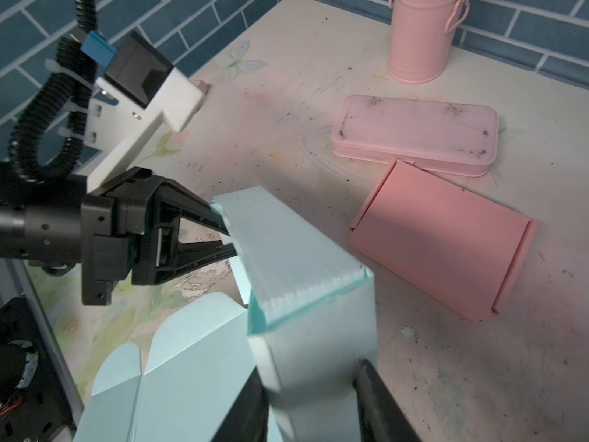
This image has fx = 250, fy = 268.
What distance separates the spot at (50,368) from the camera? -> 12.7 inches
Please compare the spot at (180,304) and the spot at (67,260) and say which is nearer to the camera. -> The spot at (67,260)
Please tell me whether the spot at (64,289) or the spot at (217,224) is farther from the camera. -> The spot at (64,289)
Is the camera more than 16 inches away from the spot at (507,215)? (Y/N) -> N
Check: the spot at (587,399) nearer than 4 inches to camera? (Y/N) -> N
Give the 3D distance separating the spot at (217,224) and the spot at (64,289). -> 13.1 inches
